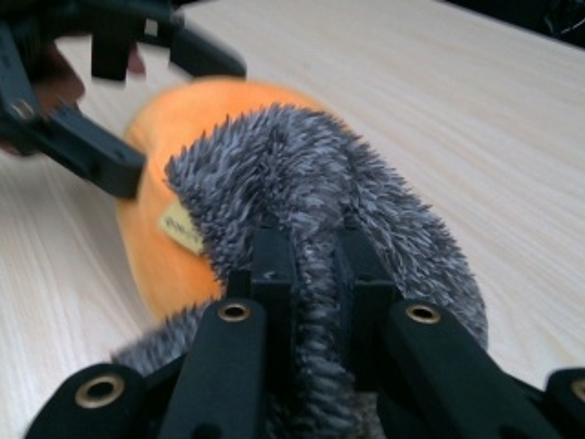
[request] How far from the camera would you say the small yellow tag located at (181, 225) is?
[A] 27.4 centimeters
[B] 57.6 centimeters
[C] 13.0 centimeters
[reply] C
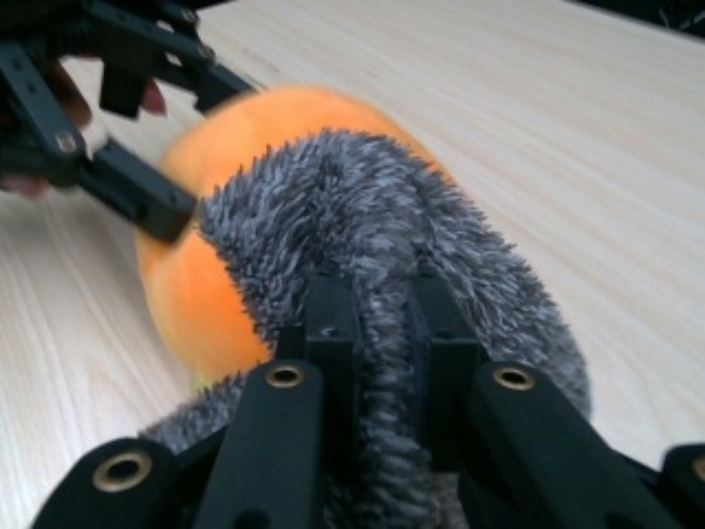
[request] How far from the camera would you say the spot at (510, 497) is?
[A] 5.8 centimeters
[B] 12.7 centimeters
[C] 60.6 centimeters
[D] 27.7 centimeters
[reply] A
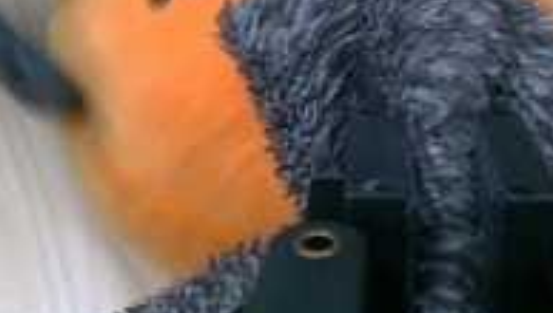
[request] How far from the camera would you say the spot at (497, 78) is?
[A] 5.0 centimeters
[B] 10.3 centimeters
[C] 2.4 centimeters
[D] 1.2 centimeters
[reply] B
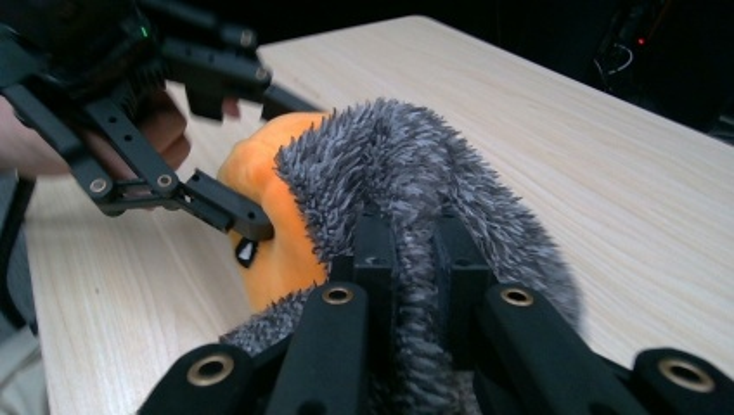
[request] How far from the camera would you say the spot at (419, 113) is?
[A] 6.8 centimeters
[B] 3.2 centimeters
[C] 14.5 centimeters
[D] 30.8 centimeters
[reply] C
